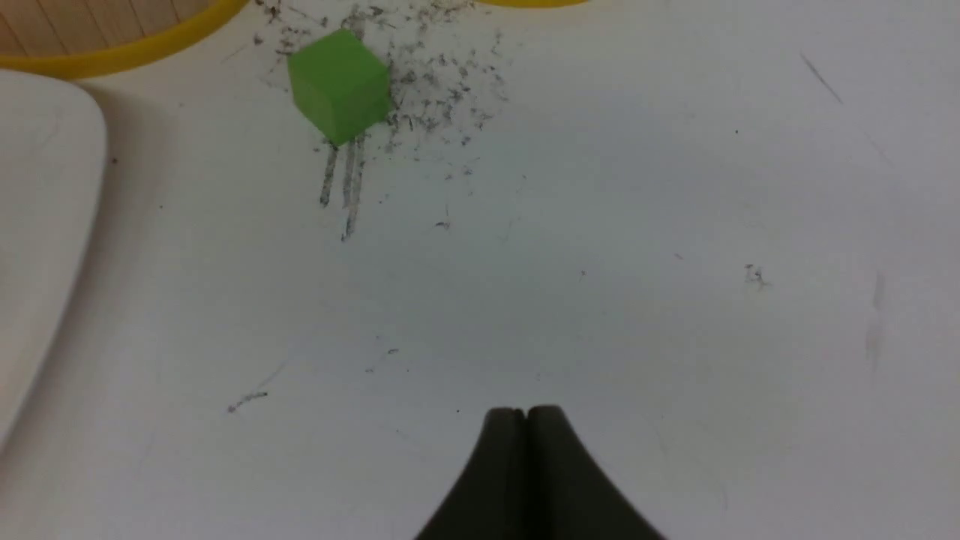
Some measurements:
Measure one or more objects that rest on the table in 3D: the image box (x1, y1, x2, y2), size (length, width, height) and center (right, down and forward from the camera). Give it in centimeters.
- green cube: [288, 29, 392, 146]; [3.8, 3.7, 3.5]; [-6.9, -8.6, 33.9] cm

